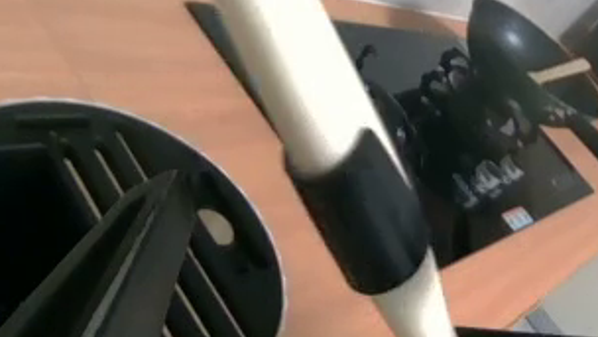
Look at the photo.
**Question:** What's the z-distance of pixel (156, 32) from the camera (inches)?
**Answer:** Its depth is about 25.4 inches.

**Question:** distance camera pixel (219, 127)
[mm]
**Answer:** I'd say 608 millimeters.

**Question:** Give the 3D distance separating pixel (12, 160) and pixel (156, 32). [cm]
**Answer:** roughly 42.4 centimeters

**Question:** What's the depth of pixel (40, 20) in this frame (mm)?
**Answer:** About 593 millimeters from the camera.

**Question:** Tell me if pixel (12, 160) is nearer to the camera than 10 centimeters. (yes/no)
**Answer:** No

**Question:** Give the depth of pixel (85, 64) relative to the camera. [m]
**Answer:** Maybe 0.586 meters.

